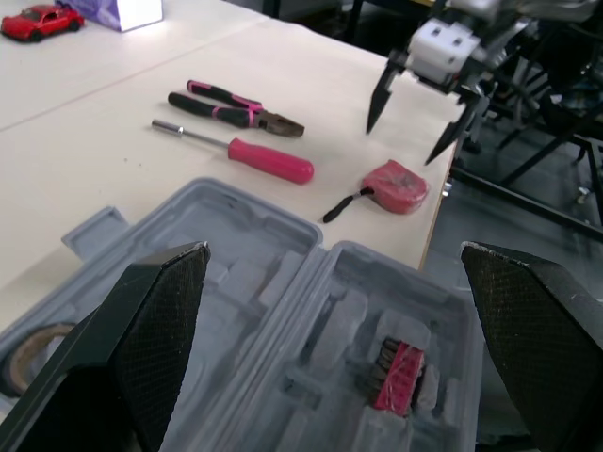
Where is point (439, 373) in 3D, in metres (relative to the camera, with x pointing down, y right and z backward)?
(0.096, 0.089, -0.238)

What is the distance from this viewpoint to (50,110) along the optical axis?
375mm

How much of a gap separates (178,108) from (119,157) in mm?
111

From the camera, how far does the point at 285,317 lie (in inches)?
9.24

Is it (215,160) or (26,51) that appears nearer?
(215,160)

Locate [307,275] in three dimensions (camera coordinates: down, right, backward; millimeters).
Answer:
(36, 5, -263)

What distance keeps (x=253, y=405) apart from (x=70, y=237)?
0.499 feet

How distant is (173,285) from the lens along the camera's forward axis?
0.248 feet

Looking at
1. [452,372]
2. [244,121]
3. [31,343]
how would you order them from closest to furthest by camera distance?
[31,343], [452,372], [244,121]

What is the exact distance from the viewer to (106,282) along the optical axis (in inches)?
9.26

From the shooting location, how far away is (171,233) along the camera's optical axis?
0.277 m

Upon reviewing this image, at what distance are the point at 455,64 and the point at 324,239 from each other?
0.186 meters

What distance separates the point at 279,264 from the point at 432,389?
0.428 feet

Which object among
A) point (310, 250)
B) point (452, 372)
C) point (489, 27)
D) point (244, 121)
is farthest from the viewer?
point (244, 121)

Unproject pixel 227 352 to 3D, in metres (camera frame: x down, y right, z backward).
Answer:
(0.077, -0.044, -0.222)

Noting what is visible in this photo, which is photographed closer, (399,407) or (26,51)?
(399,407)

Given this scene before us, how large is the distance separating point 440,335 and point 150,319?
0.240m

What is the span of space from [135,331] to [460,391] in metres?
0.229

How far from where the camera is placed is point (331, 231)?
0.327 metres

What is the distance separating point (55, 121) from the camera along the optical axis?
36.4 cm

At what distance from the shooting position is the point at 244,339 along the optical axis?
0.752 ft

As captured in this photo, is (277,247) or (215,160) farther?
(215,160)

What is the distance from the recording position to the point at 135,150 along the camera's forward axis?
35.4 centimetres
